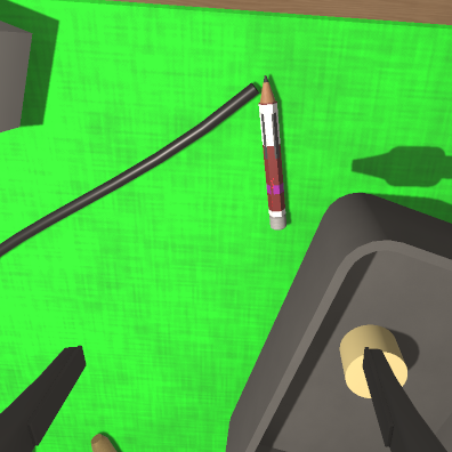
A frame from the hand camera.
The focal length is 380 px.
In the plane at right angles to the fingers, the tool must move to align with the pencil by 10 mm right and 7 mm up.
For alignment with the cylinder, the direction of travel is right.
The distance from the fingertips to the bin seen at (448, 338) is 240 mm.
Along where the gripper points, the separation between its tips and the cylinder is 131 mm.
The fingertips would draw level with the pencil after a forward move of 147 mm.
